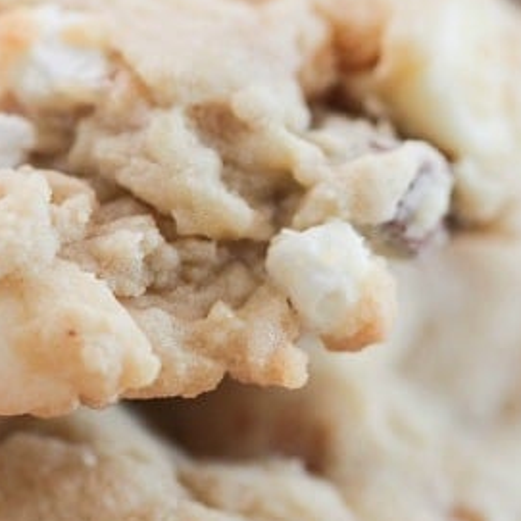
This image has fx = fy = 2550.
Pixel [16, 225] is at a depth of 21.7 cm.
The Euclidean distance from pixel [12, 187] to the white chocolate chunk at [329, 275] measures 2.9 cm.
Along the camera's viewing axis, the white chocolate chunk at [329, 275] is 22.1 cm out.
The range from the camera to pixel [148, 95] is 22.9 cm.
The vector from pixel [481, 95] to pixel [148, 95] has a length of 3.2 cm.
